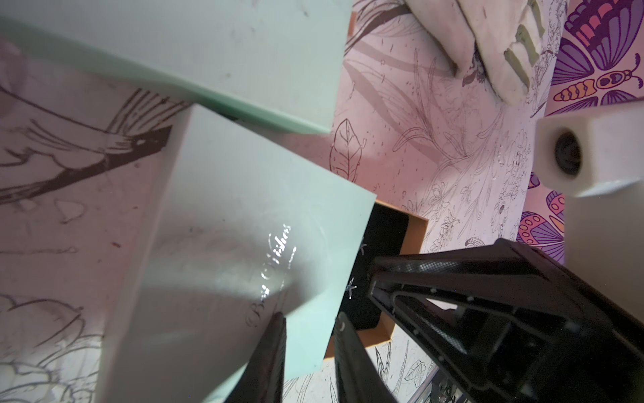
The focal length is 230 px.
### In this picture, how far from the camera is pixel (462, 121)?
24.1 cm

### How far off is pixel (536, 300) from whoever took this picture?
9.9 cm

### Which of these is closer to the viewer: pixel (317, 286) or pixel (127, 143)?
pixel (127, 143)

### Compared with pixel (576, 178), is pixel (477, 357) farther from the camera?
yes

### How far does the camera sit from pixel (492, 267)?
13.0 cm

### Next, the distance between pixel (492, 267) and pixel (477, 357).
4.6 cm

